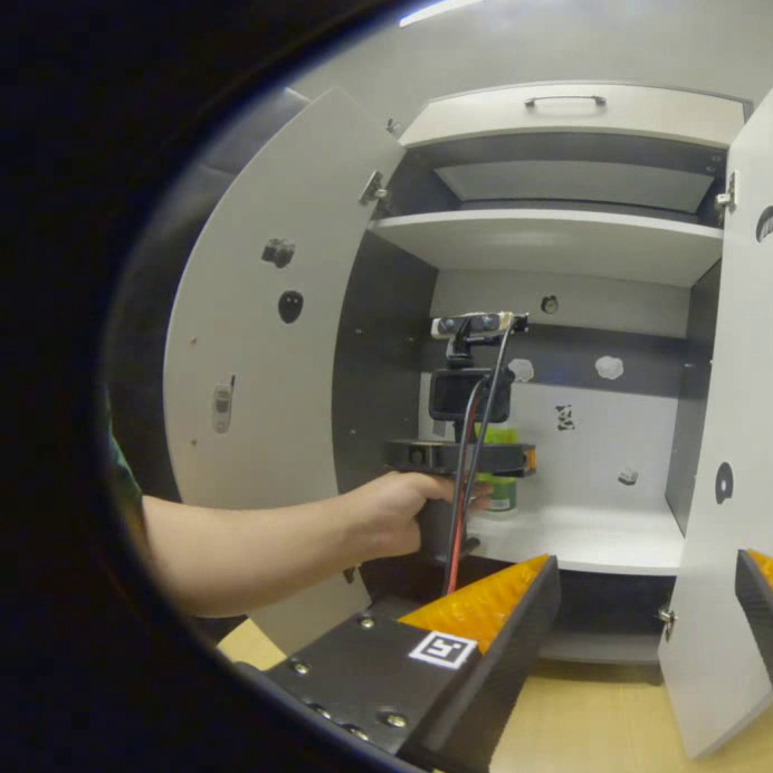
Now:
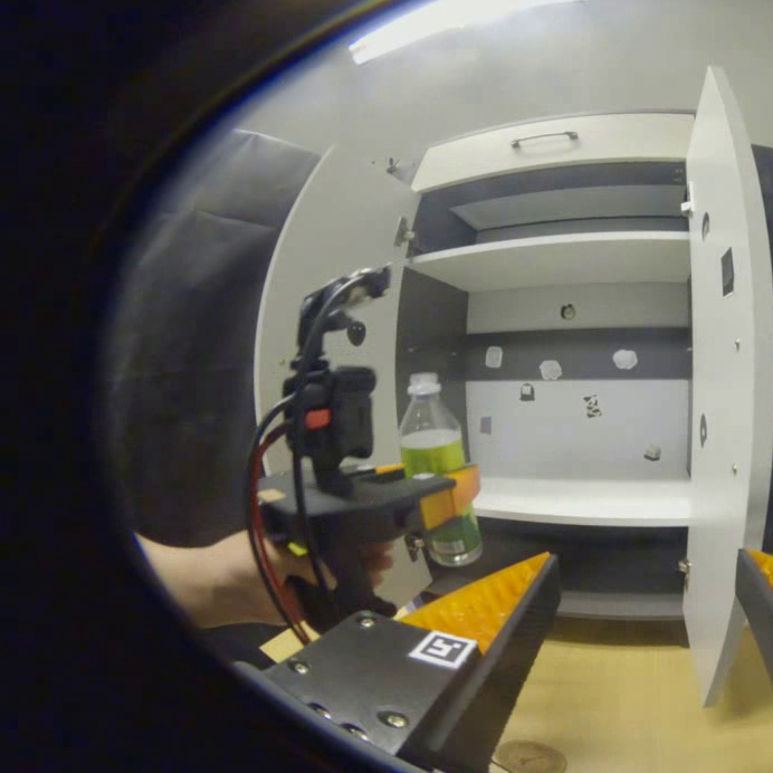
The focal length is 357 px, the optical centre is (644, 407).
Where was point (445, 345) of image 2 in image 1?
[400, 329]
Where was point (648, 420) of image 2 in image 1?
[627, 439]
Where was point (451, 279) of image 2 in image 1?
[421, 251]
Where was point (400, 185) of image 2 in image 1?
[386, 137]
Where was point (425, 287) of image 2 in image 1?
[386, 258]
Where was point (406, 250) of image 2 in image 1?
[372, 211]
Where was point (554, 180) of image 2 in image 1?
[566, 148]
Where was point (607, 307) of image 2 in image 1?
[596, 305]
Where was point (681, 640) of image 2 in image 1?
[645, 680]
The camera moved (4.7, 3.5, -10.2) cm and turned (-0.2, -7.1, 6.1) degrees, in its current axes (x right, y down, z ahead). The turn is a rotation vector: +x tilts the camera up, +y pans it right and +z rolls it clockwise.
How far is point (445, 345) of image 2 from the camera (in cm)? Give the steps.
In image 1: (400, 329)
Lens distortion: too large to triangulate
Depth by eye ~ 63.0 cm
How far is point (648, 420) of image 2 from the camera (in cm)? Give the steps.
In image 1: (627, 439)
Lens distortion: small
With the camera's turn undone = (627, 439) rotated by (0.2, 7.1, -6.1) degrees = (675, 437)
Shift in x = 675 - 648 = 27 px
Pixels from centre = 675 - 644 = 31 px
Depth = (focal length * move right - pixels from centre * move ahead) / shift = (357 * 4.7 - 31 * (-10.2)) / 27 = (1677.9 - (-316.2)) / 27 = 1994.1 / 27 = 73.9 cm
